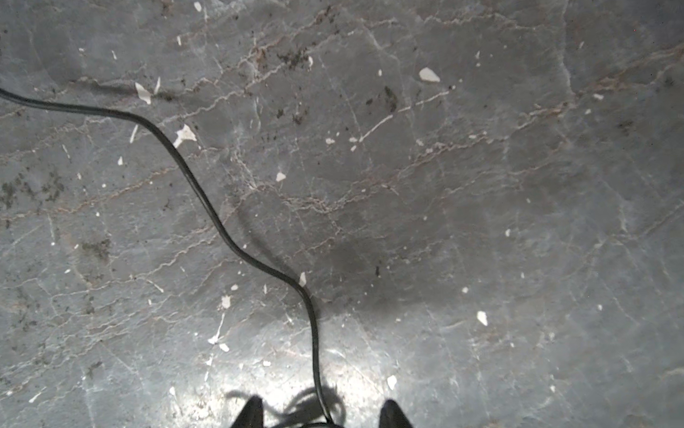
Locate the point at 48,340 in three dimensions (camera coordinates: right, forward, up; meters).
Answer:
(-0.139, 0.137, -0.056)

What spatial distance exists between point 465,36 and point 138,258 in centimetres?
17.4

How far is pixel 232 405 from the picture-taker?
5.59 inches

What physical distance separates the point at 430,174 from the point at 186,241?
114mm

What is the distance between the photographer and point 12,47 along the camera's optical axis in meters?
0.134

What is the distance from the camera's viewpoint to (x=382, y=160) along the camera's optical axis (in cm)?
14.4

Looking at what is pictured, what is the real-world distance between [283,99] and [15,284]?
149 millimetres

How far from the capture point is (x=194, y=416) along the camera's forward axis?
0.141m

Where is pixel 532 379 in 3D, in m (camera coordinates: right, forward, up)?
(0.089, 0.149, -0.073)

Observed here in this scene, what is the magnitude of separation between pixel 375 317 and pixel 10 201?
0.175m

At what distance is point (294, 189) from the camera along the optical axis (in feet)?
0.465

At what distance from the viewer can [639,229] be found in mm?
150

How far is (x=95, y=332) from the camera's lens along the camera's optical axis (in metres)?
0.138

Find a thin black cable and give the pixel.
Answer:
(204, 201)

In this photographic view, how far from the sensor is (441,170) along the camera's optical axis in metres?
0.145
